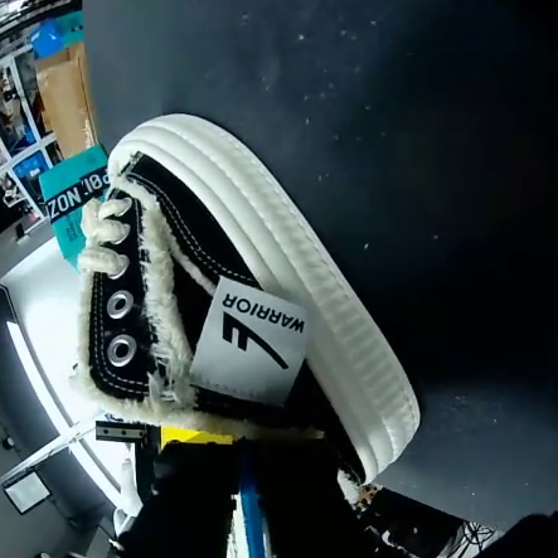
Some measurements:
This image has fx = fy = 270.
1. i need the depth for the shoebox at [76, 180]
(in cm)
Depth: 37.4 cm.
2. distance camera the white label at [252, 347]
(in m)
It's 0.086 m away.
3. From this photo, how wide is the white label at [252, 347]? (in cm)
3.4 cm or so.
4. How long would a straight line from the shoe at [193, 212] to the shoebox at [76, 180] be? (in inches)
About 17.3 in.
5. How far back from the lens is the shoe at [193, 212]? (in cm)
That's 10.4 cm.
